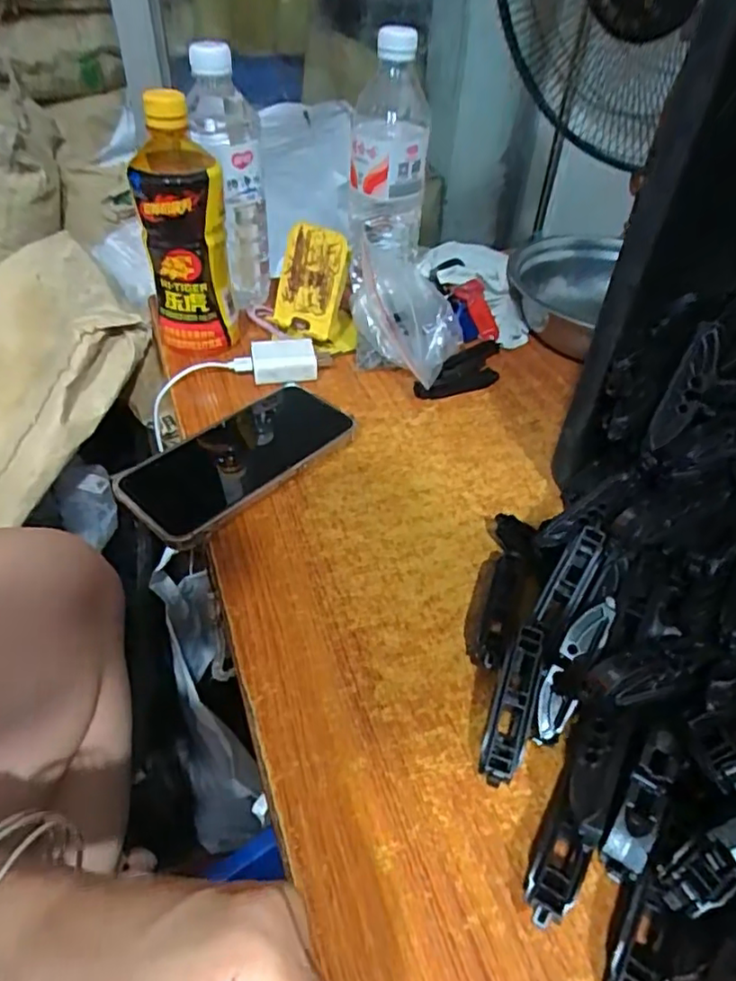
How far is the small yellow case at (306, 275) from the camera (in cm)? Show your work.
Edges: (325, 227), (302, 335)
Actual span ≈ 9.8 cm
Span in the image = √((325 − 302)² + (335 − 227)²) = 110 px
Focal length ≈ 600 px
Depth = focal length × actual span ÷ span in the image = 600 × 9.8 ÷ 110 = 53.5 cm
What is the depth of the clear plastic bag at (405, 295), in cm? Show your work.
Edges: (396, 216), (416, 381)
Actual span ≈ 14.5 cm
Span in the image = √((416 − 396)² + (381 − 216)²) = 166 px
Depth = focal length × actual span ÷ span in the image = 600 × 14.5 ÷ 166 = 52.4 cm
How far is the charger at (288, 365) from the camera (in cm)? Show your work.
Edges: (250, 361), (317, 361)
Actual span ≈ 5.8 cm
Span in the image = 317 − 250 = 67 px
Depth = focal length × actual span ÷ span in the image = 600 × 5.8 ÷ 67 = 51.9 cm
